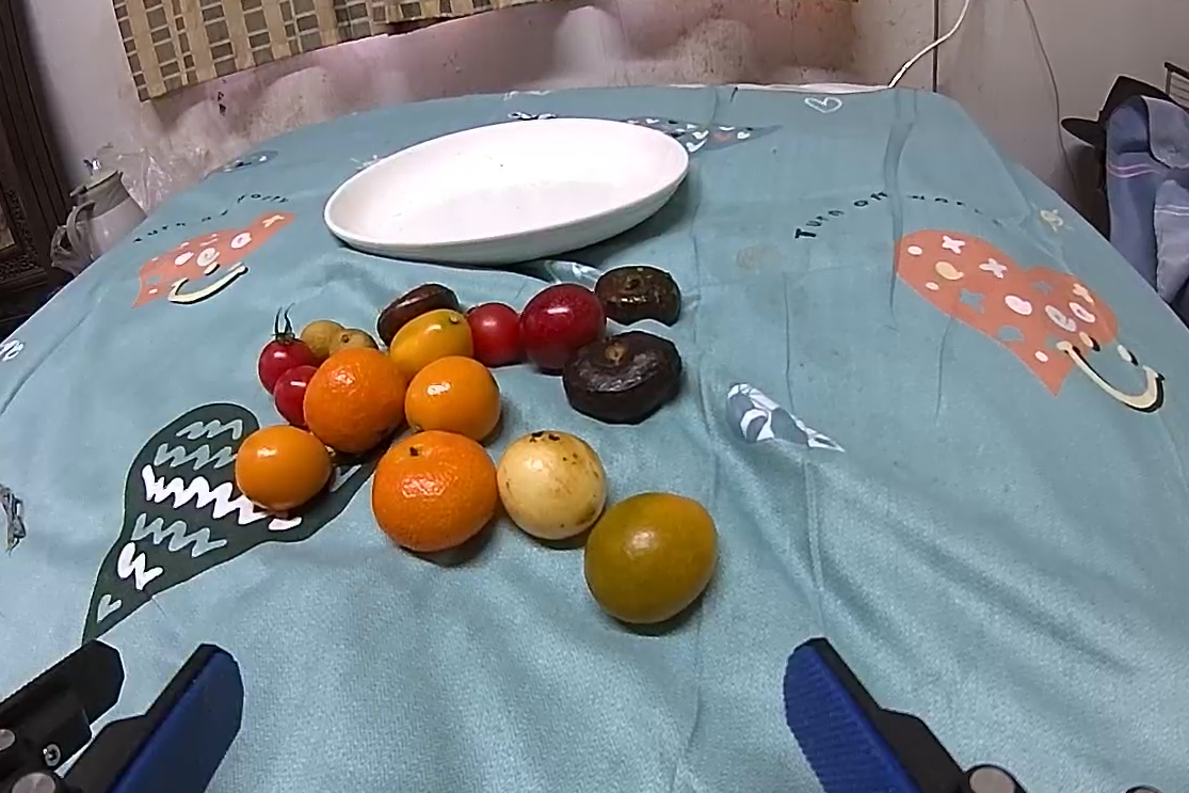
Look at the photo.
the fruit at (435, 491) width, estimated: 0.043 m
